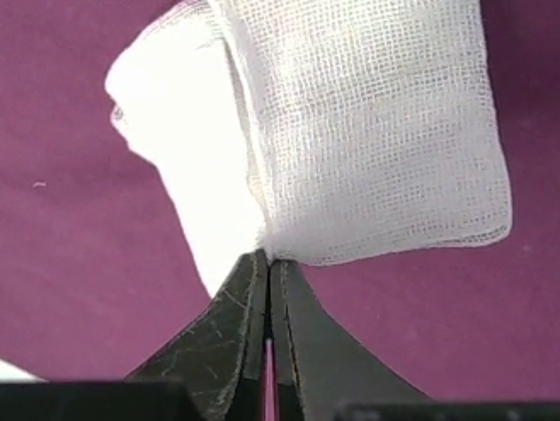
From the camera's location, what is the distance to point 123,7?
159 mm

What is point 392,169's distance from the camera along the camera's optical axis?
0.133 m

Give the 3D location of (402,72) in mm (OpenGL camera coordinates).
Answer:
(23, 26, -124)

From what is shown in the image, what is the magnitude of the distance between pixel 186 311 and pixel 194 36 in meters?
0.136

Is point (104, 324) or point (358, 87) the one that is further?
point (104, 324)

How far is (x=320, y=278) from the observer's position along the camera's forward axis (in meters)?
0.204

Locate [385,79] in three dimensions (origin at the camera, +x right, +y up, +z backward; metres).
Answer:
(0.020, 0.025, -0.125)

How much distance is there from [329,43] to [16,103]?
0.391 feet

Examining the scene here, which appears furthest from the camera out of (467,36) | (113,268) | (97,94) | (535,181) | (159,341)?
(159,341)

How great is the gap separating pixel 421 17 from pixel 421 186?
3.3cm

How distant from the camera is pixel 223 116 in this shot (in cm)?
14.1

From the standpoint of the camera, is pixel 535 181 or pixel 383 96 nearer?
pixel 383 96

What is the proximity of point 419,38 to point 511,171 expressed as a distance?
4.3 centimetres

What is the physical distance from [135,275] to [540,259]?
0.145m

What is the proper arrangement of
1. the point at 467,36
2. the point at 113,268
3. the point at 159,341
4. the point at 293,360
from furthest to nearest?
the point at 159,341, the point at 113,268, the point at 467,36, the point at 293,360

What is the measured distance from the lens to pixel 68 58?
0.179m

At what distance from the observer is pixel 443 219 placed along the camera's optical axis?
0.452 ft

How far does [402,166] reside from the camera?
132mm

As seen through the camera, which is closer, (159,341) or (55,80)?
(55,80)

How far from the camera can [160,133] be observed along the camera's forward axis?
0.152m

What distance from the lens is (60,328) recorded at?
31.2cm

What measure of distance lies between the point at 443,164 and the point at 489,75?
2.1 cm

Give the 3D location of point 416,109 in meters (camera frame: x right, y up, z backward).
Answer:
(0.026, 0.019, -0.127)
